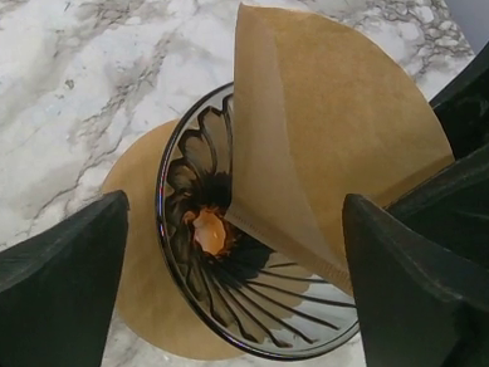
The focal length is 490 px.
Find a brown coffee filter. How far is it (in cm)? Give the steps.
Pixel: (153, 308)
Edges: (127, 149), (186, 357)
Apparent span = √((186 - 127)² + (357 - 149)²) = 216 px
Real span ≈ 10.0 cm
Depth = focal length · real span / apparent span = 490 · 10.0 / 216 = 22.7 cm
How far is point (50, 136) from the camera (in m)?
0.357
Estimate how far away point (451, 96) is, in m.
0.185
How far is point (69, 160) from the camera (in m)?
0.358
